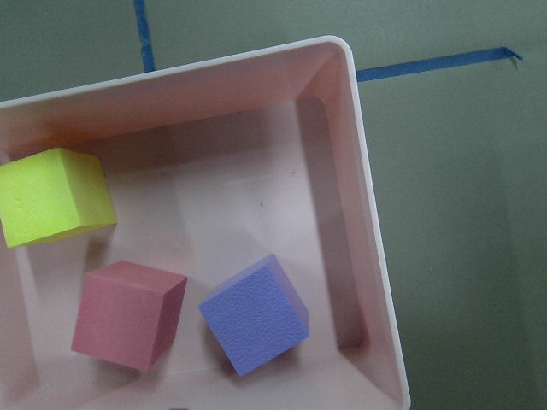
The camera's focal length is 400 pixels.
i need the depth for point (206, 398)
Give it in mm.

Around 314 millimetres.

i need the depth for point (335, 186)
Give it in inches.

Around 13.6 inches.

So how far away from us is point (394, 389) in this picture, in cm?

Around 26.0 centimetres.

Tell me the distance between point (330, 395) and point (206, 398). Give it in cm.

Around 10.0 centimetres.

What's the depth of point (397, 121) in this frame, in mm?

Around 342 millimetres.

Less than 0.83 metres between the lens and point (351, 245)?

Yes.

